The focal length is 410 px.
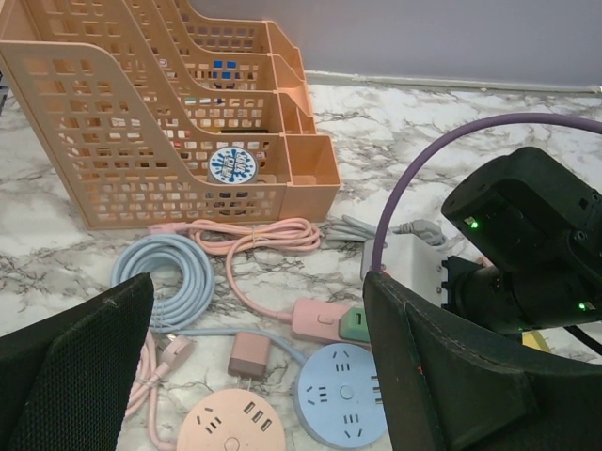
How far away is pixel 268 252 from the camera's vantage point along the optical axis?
543 mm

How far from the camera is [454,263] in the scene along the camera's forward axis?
365 mm

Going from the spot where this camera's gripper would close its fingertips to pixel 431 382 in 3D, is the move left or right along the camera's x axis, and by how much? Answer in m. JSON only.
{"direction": "right", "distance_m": 0.044}

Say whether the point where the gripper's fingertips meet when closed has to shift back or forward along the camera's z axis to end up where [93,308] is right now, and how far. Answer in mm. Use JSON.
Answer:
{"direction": "back", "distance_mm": 47}

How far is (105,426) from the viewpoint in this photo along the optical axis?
0.339 ft

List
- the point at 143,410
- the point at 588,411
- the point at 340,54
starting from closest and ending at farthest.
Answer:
the point at 588,411
the point at 143,410
the point at 340,54

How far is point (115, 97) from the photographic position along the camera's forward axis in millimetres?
342

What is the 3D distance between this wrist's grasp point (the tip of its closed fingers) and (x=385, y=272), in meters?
0.206

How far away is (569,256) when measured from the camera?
25.1 cm

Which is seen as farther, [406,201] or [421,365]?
[406,201]

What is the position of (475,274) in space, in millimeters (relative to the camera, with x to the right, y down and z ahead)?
(147, 42, 351)

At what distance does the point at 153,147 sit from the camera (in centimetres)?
40.3

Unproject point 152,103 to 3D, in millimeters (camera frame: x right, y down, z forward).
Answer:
(-169, -139, 456)

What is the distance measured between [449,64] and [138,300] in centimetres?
80.2

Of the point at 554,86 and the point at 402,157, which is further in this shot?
the point at 554,86

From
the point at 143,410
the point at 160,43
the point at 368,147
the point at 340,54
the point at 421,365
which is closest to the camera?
the point at 421,365

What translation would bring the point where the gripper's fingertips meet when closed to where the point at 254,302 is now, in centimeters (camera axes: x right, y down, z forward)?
(-4.2, 7.3, 34.8)

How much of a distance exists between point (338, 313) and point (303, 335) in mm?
50

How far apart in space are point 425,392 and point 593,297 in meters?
0.224

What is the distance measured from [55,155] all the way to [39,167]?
0.198m

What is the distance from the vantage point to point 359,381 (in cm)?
45.1

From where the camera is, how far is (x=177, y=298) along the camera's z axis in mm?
450

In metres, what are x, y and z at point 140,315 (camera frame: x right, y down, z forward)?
(-0.053, 0.029, 0.130)

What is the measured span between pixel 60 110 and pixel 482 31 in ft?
2.276

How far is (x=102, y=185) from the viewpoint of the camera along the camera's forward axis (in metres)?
0.439

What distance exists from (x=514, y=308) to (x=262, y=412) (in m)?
0.261

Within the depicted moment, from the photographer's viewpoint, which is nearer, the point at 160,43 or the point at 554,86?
the point at 160,43
